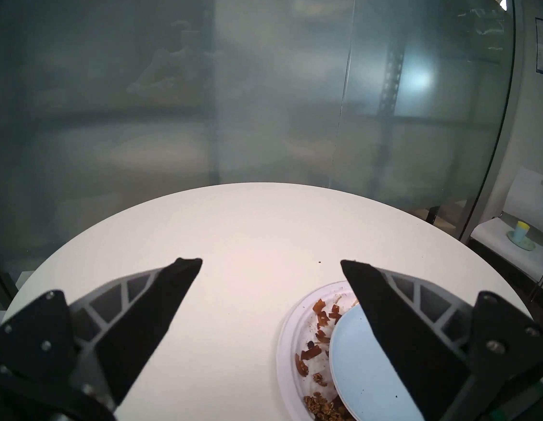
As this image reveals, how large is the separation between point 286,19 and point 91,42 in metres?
0.560

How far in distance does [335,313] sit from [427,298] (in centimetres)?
28.8

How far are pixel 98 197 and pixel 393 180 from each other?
1231 mm

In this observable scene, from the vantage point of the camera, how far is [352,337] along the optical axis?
0.273 metres

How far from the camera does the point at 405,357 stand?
6.5cm

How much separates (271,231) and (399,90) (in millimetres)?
826

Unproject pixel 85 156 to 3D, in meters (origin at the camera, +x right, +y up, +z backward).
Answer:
(-0.557, 0.159, -0.626)

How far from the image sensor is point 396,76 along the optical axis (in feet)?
2.737

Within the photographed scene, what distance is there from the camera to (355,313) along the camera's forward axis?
293 mm

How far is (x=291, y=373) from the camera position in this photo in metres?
0.240

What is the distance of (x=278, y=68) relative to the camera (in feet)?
2.272

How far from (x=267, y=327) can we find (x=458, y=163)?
1.512 meters

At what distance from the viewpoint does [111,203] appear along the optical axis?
72.3 centimetres

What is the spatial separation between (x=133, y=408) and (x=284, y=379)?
0.542 ft

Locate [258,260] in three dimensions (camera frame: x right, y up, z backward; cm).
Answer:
(-2.3, -9.1, -42.9)

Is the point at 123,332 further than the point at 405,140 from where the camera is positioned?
No

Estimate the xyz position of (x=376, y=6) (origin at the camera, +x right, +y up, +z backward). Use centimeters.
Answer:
(36.5, 70.7, -67.3)

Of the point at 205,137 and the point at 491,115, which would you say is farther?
the point at 491,115

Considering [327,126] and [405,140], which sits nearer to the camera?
[327,126]

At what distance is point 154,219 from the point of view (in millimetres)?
521

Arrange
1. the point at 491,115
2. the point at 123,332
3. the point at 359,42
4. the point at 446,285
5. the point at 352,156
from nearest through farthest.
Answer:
1. the point at 123,332
2. the point at 446,285
3. the point at 359,42
4. the point at 352,156
5. the point at 491,115

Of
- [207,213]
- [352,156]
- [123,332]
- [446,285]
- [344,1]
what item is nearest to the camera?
[123,332]

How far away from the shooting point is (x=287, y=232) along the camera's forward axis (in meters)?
0.512
